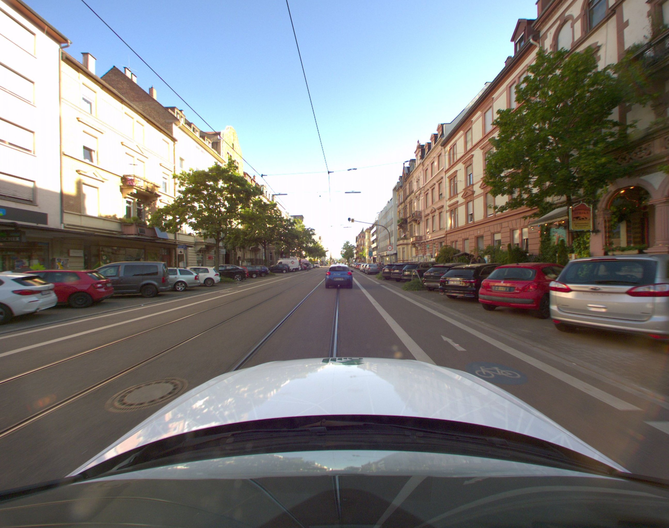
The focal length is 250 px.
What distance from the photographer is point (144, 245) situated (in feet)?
73.1

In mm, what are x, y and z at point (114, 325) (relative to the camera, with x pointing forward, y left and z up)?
(6648, 5975, -1658)

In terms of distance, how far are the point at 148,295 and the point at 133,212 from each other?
42.6 feet

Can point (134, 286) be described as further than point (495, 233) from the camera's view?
No

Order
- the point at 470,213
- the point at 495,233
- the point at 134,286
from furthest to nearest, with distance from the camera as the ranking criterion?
the point at 470,213
the point at 495,233
the point at 134,286

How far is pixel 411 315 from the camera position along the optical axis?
7444 mm

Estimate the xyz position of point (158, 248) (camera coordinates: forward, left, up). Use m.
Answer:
(23.79, 17.21, 1.34)

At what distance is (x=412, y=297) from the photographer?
1176 cm

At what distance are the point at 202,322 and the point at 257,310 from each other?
1801 mm

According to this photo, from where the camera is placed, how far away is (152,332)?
5842 millimetres

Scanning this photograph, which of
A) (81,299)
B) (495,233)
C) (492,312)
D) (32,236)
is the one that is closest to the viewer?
(492,312)

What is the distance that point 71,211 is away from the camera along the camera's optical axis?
1620cm

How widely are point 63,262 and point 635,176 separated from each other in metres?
28.4

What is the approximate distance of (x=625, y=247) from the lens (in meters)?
9.19

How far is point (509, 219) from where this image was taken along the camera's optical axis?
61.1 ft

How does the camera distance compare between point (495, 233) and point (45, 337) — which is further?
point (495, 233)

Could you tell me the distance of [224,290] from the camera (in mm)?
16613

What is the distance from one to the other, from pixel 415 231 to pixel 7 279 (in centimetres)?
4144

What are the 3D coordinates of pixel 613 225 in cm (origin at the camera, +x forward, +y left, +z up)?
(1156, -1265, 171)

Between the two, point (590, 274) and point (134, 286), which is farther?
point (134, 286)

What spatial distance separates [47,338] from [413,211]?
4301cm

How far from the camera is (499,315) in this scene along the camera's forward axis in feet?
23.6

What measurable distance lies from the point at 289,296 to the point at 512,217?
1711cm
